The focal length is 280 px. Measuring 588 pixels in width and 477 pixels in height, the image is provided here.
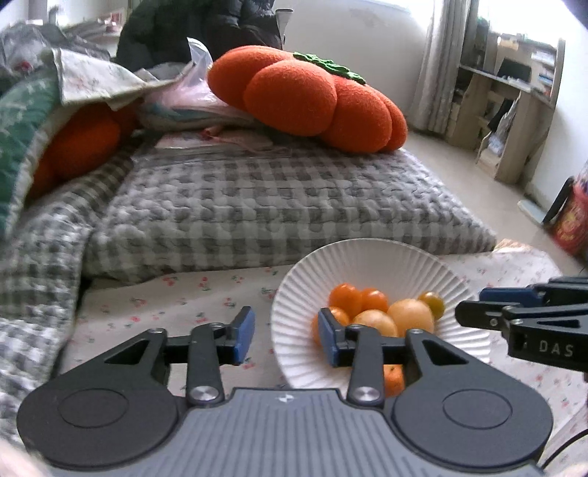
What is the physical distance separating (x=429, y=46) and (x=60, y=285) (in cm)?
248.1

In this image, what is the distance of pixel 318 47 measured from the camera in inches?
66.15

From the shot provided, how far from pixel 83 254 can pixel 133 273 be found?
0.077 metres

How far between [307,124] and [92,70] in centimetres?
38.5

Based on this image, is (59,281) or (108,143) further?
(108,143)

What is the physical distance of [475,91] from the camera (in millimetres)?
1529

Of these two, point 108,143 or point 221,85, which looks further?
point 108,143

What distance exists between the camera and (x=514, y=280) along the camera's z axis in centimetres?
32.1

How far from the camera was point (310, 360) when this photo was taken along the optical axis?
0.690 ft

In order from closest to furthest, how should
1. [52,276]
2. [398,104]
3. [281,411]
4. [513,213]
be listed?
[281,411] < [52,276] < [513,213] < [398,104]

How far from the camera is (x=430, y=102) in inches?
68.61

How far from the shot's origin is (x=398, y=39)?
1574 millimetres

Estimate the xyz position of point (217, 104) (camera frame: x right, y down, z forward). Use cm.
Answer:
(-12.2, -26.4, 43.1)

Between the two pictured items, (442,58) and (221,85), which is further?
(442,58)

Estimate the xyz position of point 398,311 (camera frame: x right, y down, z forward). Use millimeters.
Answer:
(100, 53, 224)

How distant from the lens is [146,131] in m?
0.440

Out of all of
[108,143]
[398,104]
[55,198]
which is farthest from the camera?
[398,104]

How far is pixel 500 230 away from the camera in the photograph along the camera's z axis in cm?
105.5

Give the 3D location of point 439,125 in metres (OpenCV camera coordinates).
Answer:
(1.288, -1.054, 1.853)

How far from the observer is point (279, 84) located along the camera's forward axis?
1.026 feet

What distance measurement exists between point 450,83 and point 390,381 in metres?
2.364

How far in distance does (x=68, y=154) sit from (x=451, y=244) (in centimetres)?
61.4

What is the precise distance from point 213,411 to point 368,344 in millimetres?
58
